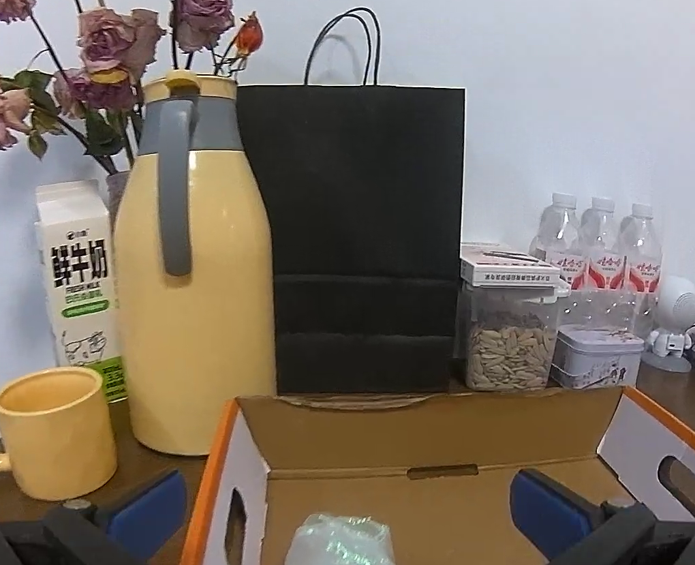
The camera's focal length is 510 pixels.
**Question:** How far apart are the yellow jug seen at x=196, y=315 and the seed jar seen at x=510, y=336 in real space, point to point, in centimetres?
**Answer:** 33.0 centimetres

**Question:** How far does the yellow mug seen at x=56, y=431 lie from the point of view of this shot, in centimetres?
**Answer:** 31.1 centimetres

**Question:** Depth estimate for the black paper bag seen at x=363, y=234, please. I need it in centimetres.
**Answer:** 52.0 centimetres

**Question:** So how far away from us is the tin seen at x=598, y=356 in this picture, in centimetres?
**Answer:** 53.1 centimetres

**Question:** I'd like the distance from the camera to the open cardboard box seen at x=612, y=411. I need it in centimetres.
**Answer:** 38.4 centimetres

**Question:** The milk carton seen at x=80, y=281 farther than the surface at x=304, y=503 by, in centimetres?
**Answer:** 11.5 centimetres

